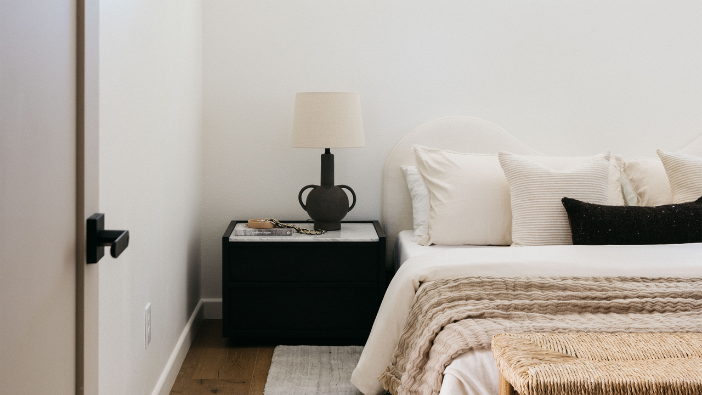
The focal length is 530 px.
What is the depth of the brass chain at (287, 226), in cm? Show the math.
Edges: (257, 219), (322, 234)
Physical size ≈ 30.7 cm
Size in the image = √((322 - 257)² + (234 - 219)²) = 67 px
Depth = focal length · physical size / size in the image = 530 · 30.7 / 67 = 242.9 cm
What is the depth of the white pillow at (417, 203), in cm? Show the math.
Edges: (406, 165), (418, 241)
Physical size ≈ 36.7 cm
Size in the image = √((418 - 406)² + (241 - 165)²) = 77 px
Depth = focal length · physical size / size in the image = 530 · 36.7 / 77 = 252.6 cm
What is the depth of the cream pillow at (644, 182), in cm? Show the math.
Edges: (624, 174), (666, 174)
Physical size ≈ 19.6 cm
Size in the image = 666 - 624 = 42 px
Depth = focal length · physical size / size in the image = 530 · 19.6 / 42 = 247.3 cm
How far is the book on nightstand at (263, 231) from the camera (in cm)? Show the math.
Edges: (235, 230), (292, 230)
Physical size ≈ 26.0 cm
Size in the image = 292 - 235 = 57 px
Depth = focal length · physical size / size in the image = 530 · 26.0 / 57 = 241.8 cm
